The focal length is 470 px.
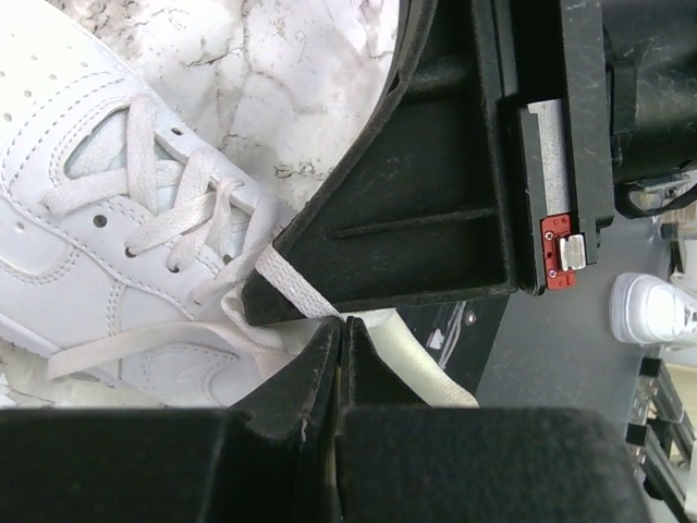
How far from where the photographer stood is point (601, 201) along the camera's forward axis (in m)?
0.118

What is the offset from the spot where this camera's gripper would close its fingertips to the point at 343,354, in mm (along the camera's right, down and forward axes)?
(0, 1, -38)

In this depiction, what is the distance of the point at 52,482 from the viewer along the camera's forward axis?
0.103ft

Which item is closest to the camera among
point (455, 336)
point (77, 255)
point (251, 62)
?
point (77, 255)

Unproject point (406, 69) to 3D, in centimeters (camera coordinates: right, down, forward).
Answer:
(1.5, -5.0, 12.4)

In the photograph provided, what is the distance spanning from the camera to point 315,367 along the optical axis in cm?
10.0

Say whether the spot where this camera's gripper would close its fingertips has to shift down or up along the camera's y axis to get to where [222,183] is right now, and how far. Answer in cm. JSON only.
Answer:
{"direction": "up", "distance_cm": 4.6}

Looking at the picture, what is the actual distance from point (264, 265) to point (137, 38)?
15.2 centimetres

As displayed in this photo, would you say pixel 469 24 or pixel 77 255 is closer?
pixel 469 24

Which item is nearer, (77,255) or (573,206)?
(573,206)

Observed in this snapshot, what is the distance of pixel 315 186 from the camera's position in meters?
0.294

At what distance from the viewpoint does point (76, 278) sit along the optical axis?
15.4 centimetres

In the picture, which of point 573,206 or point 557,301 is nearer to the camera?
point 573,206

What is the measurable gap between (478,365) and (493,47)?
1.084 feet

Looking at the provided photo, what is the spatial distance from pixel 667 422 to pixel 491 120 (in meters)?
0.860

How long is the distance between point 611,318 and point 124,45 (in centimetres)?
62.8

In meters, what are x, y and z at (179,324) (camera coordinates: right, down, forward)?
(-0.056, 0.021, 0.158)

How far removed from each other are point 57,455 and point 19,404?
199 mm

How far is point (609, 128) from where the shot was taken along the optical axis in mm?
114

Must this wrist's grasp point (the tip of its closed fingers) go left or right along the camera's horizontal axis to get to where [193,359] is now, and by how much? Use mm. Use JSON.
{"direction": "left", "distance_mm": 54}

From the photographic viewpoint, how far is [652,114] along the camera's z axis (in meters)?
0.123

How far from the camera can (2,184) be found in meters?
0.141

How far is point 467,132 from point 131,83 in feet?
0.366

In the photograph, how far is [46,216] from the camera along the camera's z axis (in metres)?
0.145

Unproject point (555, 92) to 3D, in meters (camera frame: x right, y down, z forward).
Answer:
(0.052, -0.043, 0.116)

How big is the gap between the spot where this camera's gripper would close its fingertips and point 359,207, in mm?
38

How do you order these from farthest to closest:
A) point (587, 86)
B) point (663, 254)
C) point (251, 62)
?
1. point (663, 254)
2. point (251, 62)
3. point (587, 86)
